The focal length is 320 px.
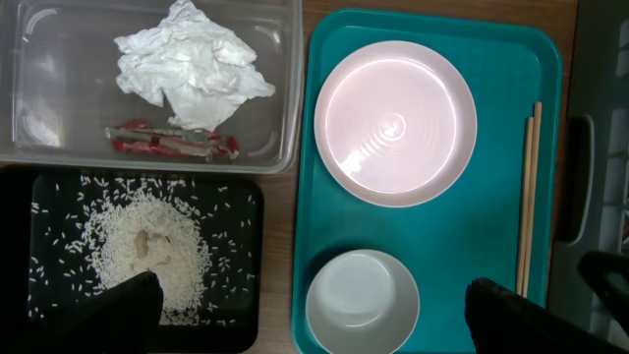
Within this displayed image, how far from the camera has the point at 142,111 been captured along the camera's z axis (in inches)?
13.87

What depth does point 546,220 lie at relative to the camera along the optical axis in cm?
38.3

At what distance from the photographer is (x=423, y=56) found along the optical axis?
14.31 inches

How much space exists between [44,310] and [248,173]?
27.1cm

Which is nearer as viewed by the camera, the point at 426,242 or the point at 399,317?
the point at 399,317

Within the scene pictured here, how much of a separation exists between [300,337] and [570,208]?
1.195 ft

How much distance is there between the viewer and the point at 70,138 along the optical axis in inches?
13.70

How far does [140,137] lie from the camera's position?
0.319 m

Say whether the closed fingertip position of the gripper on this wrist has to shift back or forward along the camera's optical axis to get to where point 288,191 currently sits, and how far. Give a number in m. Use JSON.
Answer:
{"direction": "forward", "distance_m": 0.277}

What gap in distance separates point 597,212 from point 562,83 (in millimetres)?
163

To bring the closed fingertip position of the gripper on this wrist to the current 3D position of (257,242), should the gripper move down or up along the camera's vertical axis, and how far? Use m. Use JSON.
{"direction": "down", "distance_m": 0.040}

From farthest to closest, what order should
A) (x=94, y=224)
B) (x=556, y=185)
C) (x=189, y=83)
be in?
(x=556, y=185)
(x=94, y=224)
(x=189, y=83)

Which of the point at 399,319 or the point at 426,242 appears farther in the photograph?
the point at 426,242

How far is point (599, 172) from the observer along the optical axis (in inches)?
13.95

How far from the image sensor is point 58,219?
351 mm

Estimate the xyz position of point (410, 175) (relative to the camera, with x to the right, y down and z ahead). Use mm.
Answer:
(113, -3, 380)

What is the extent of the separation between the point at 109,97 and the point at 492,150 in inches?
17.74

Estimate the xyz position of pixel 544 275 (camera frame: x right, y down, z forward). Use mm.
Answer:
(282, 120, 389)

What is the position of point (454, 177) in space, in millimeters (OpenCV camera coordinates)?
(161, -1, 369)

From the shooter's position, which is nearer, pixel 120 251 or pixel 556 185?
pixel 120 251

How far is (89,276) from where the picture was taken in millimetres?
355

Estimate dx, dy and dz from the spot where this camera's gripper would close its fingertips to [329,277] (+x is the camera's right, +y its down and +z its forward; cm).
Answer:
(1.8, 8.2, 27.7)

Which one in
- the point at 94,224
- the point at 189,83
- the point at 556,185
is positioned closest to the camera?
the point at 189,83

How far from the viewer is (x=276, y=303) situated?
0.373 metres

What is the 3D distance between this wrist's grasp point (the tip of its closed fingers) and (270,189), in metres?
0.281

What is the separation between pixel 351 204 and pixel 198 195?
177 mm

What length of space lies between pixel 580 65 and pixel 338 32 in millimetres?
300
